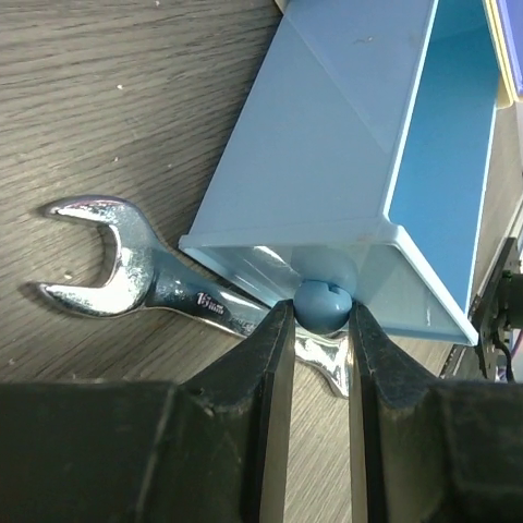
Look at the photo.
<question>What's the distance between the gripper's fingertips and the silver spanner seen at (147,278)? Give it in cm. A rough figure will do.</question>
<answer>6</answer>
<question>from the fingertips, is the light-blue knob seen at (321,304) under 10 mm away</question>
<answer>no</answer>
